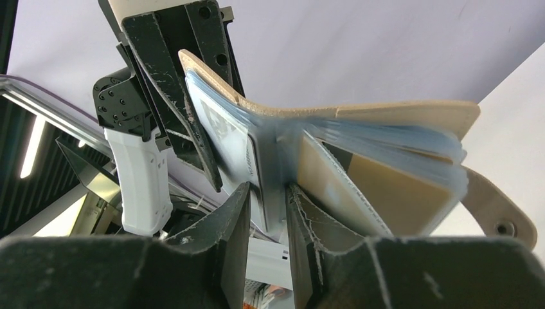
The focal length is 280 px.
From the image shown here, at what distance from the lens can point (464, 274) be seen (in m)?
0.031

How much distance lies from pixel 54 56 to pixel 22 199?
3.526 meters

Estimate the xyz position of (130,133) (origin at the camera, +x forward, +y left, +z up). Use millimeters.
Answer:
(311, 158, 25)

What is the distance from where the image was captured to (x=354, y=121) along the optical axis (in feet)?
0.395

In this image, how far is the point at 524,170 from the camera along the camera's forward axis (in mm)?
398

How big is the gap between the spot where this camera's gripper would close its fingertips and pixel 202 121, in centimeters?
5.2

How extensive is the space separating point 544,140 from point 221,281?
1.723 feet

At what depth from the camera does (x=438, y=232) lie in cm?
47.0

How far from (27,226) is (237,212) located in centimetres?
462.7

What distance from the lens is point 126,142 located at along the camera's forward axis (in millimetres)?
320

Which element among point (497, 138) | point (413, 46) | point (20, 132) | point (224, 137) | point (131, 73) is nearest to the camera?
point (224, 137)

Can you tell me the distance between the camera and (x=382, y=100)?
611mm

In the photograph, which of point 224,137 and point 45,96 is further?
point 45,96

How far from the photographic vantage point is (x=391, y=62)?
0.574 m

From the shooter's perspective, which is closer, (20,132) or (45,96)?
(45,96)

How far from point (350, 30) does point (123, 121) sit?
46.1 cm

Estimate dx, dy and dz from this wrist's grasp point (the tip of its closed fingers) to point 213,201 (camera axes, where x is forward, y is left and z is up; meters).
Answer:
(0.622, 0.158, -0.112)

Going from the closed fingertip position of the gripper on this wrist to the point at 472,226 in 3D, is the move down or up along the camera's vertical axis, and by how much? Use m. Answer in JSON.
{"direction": "down", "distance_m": 0.091}

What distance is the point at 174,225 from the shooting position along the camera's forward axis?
1.501ft

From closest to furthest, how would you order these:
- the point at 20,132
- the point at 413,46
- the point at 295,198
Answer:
1. the point at 295,198
2. the point at 413,46
3. the point at 20,132

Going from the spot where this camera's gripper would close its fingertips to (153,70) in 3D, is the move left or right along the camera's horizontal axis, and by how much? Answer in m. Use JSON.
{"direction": "left", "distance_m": 0.071}

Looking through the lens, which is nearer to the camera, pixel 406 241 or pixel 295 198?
pixel 406 241

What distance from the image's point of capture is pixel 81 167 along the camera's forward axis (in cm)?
65.0

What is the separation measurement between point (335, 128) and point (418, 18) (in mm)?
549

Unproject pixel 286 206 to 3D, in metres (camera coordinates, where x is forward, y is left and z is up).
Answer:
(0.147, -0.008, -0.027)

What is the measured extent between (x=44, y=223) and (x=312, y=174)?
4.592 metres

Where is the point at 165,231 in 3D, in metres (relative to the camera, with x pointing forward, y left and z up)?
(0.437, 0.167, -0.120)
